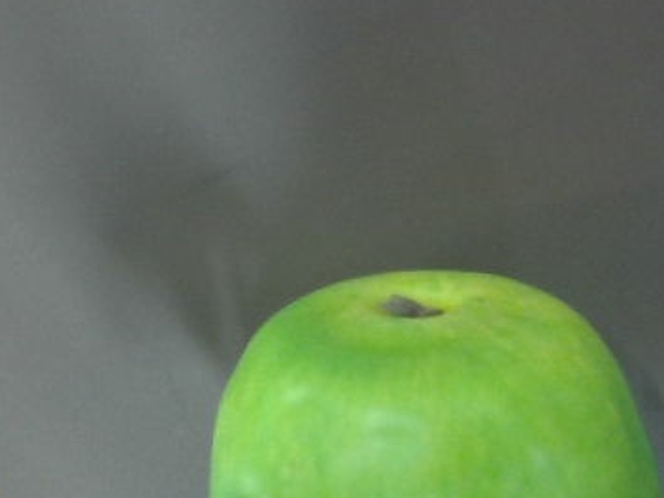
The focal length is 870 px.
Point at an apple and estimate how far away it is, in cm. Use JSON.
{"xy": [436, 493], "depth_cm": 13.7}
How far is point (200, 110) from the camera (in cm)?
17.3
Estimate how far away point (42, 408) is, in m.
0.189
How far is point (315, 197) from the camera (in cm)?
17.6
